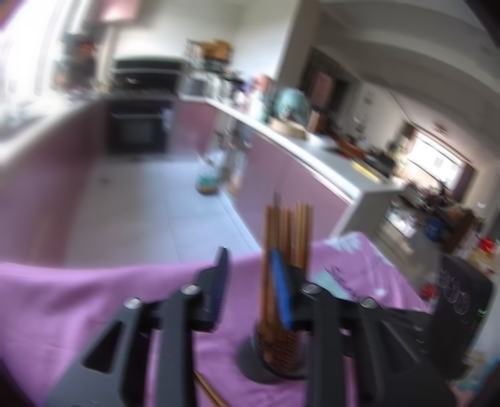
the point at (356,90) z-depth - 3.47m
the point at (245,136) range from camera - 1.45m
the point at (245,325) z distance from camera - 0.24m
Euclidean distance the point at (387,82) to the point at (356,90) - 0.85m
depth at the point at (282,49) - 1.27m
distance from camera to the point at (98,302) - 0.18m
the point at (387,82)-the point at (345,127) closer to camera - The point at (387,82)
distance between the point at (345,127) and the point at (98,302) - 4.89m
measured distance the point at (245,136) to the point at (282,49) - 0.89m
